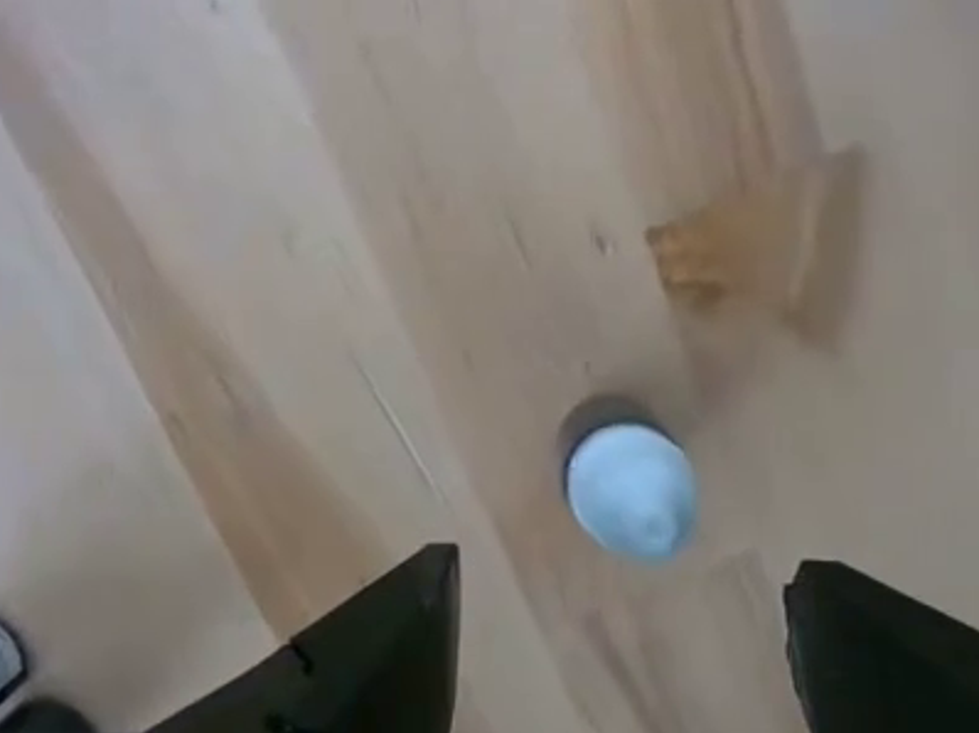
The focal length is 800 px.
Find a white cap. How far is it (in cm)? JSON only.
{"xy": [628, 490], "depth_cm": 11.0}
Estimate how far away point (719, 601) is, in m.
0.155
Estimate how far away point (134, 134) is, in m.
0.129
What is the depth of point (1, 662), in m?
0.142
